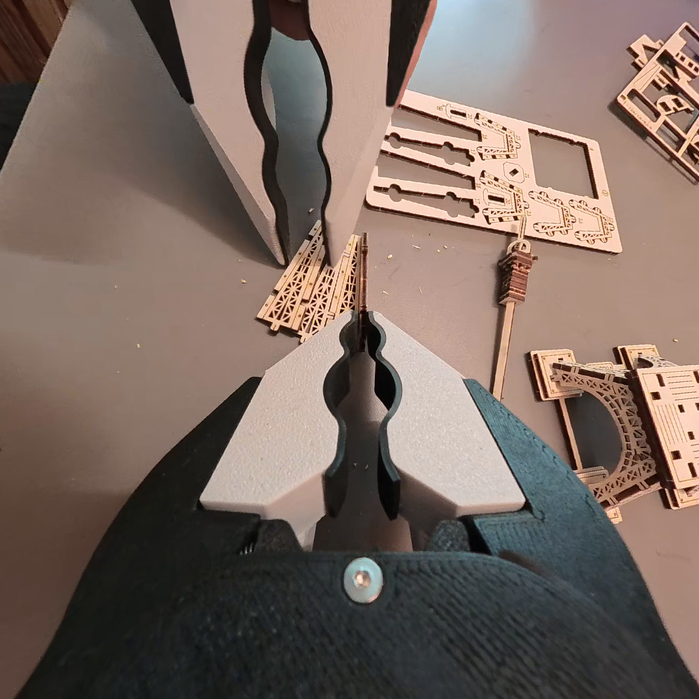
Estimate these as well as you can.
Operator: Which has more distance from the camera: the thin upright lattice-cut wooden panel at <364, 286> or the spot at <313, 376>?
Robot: the thin upright lattice-cut wooden panel at <364, 286>
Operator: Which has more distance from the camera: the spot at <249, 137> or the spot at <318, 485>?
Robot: the spot at <249, 137>
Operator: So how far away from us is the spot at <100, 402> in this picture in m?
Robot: ~0.130 m
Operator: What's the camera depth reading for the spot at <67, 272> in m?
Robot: ~0.140 m
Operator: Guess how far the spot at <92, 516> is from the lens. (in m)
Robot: ~0.120 m
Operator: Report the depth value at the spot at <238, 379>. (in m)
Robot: ~0.142 m
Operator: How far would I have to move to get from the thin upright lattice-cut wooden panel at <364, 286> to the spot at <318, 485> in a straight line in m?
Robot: ~0.100 m
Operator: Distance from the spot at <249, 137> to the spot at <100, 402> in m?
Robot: ~0.111 m
